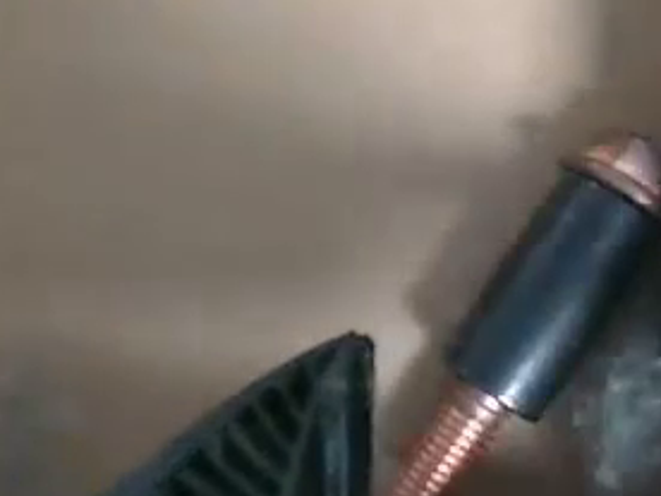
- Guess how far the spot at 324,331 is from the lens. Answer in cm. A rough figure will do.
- Close to 18 cm.
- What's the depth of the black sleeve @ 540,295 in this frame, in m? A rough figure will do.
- That's 0.16 m.
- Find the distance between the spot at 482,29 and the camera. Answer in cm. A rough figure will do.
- Depth: 18 cm.
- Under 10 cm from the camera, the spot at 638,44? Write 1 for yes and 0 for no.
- 0
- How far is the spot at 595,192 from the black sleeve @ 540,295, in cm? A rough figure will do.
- Somewhere around 2 cm.
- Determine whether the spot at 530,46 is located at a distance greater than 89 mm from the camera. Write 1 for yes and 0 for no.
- 1
